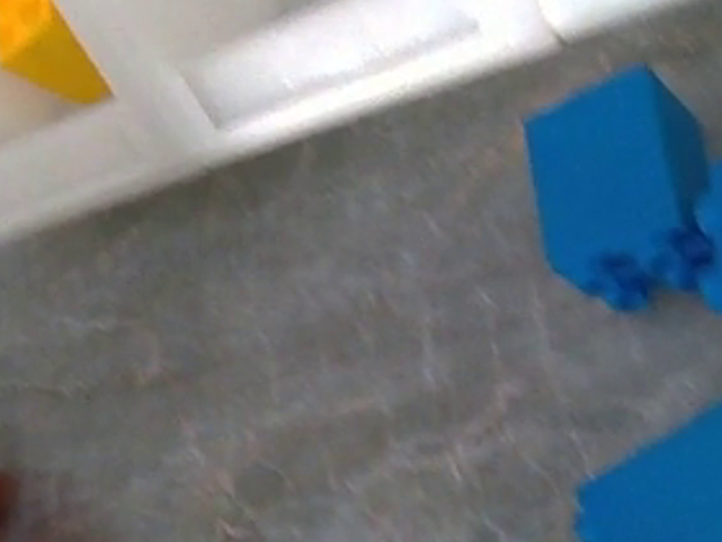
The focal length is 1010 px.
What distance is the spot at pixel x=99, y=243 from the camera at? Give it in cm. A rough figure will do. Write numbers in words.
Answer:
thirty-nine centimetres
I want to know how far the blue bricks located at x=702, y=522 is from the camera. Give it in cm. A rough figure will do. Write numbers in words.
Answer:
eighteen centimetres
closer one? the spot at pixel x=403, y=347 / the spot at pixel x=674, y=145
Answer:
the spot at pixel x=674, y=145
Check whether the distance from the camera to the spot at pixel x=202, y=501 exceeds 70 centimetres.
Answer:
no
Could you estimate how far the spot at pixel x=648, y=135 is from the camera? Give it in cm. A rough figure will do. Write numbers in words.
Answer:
twenty-one centimetres
